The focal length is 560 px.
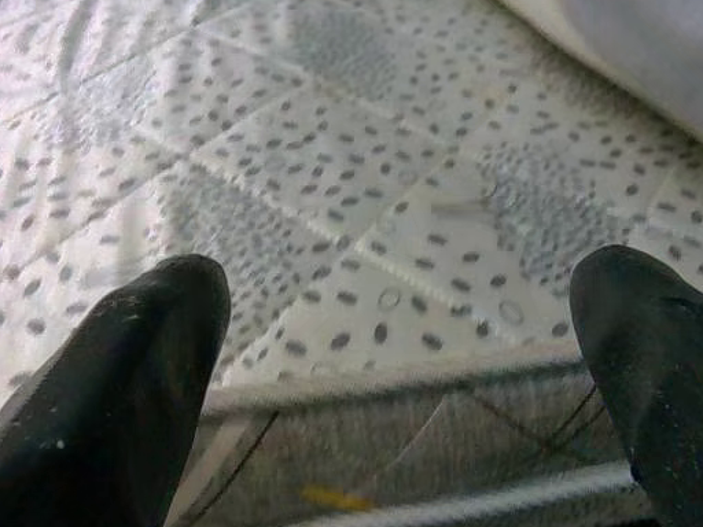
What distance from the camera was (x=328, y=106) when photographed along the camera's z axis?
1.043 feet

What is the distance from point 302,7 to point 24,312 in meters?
0.279

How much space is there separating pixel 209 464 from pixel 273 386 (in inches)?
1.37

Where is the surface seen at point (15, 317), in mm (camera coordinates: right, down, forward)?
(-128, 21, 219)

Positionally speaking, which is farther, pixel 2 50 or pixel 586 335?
pixel 2 50

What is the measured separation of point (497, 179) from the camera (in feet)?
0.929

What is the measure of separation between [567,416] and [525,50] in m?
0.254

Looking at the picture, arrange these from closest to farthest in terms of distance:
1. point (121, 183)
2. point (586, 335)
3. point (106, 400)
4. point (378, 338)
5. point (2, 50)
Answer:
point (106, 400), point (586, 335), point (378, 338), point (121, 183), point (2, 50)

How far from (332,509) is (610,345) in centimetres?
16.5

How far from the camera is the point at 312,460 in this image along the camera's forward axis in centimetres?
20.5

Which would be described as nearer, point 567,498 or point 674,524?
point 674,524

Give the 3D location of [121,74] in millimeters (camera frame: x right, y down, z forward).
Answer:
(-134, -110, 331)

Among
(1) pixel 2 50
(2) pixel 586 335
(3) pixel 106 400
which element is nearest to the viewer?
(3) pixel 106 400

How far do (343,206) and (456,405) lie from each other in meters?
0.106

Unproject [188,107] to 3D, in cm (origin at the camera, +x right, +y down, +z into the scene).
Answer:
(-8.9, -8.6, 31.1)

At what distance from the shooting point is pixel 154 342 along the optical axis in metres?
0.072

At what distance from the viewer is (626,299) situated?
0.272ft

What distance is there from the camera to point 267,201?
10.39 inches

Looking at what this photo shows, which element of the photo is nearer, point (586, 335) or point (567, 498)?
point (586, 335)

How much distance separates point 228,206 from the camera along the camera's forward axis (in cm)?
26.0

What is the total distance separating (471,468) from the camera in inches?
8.70

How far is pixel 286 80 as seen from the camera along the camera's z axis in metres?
0.332

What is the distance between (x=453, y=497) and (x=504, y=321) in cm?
7.4
